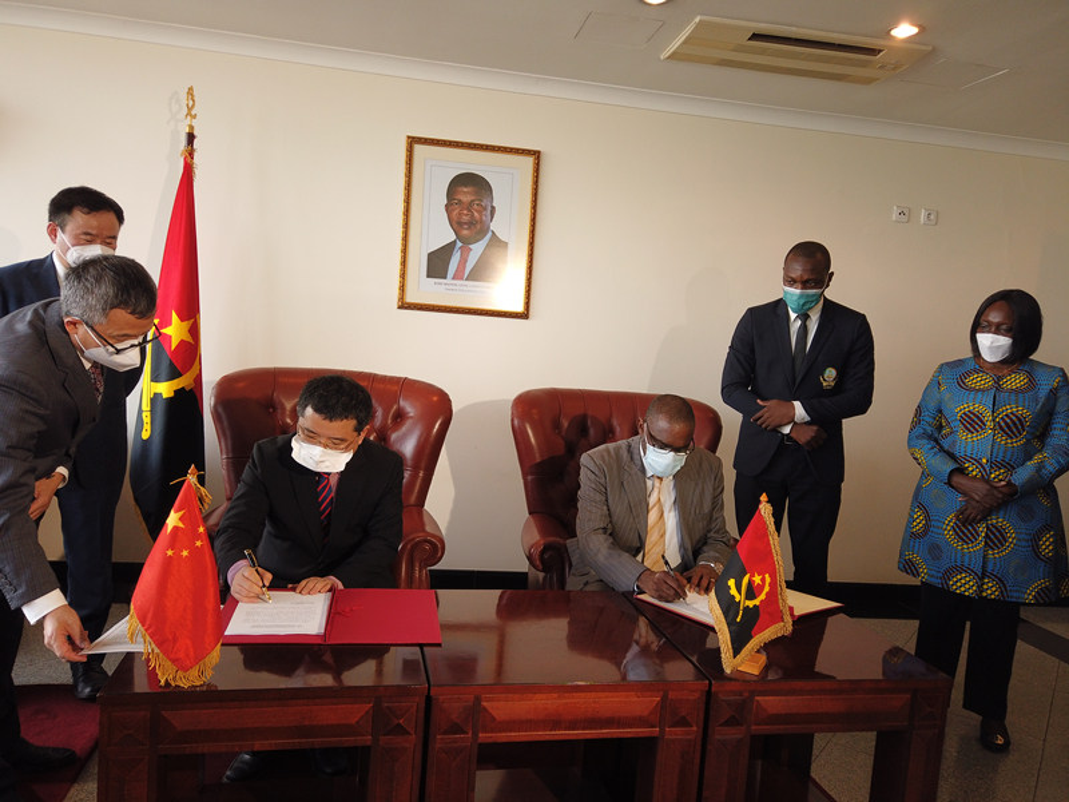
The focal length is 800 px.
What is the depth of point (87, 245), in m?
2.370
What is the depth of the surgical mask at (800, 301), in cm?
288.0
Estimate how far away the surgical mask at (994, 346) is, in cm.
272.0
